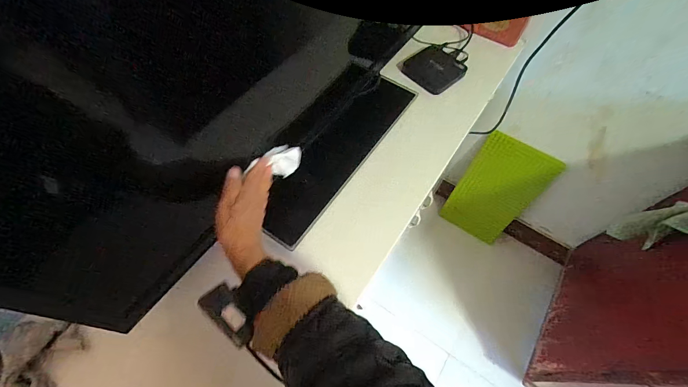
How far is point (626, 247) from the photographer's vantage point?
832 millimetres

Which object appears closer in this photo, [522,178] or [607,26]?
[607,26]

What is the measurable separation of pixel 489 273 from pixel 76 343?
1369mm

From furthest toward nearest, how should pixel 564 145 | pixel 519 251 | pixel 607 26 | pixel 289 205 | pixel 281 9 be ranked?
1. pixel 519 251
2. pixel 564 145
3. pixel 607 26
4. pixel 281 9
5. pixel 289 205

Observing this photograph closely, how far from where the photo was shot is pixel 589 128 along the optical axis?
3.002ft

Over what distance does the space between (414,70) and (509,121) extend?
46.9 centimetres

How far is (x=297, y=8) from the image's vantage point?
695 millimetres

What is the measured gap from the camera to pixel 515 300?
4.081ft

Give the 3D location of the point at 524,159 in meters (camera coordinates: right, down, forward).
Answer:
(0.584, -0.111, 1.054)

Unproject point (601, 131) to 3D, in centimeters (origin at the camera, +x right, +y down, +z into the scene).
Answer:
(70.5, -17.0, 89.5)

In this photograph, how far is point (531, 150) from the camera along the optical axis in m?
1.031

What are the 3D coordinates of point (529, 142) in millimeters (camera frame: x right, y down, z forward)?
(583, -161, 1027)

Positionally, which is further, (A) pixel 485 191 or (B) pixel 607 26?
(A) pixel 485 191

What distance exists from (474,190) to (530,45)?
0.537 meters

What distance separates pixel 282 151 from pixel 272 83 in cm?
31.3

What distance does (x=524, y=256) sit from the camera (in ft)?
4.031

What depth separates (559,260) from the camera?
1101 millimetres

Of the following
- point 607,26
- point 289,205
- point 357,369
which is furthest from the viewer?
point 607,26

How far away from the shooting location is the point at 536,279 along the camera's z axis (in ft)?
3.809

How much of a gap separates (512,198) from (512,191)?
1.11 inches

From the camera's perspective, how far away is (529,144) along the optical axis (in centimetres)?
102.7

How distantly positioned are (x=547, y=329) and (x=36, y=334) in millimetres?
1133

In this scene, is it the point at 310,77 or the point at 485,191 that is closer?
the point at 310,77
